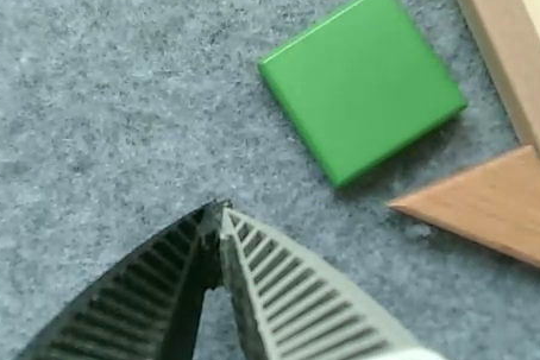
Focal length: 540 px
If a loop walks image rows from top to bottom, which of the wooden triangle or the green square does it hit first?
the green square
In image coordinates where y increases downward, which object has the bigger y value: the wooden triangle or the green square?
the wooden triangle
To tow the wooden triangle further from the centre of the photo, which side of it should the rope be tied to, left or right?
right
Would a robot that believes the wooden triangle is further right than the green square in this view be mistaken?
no
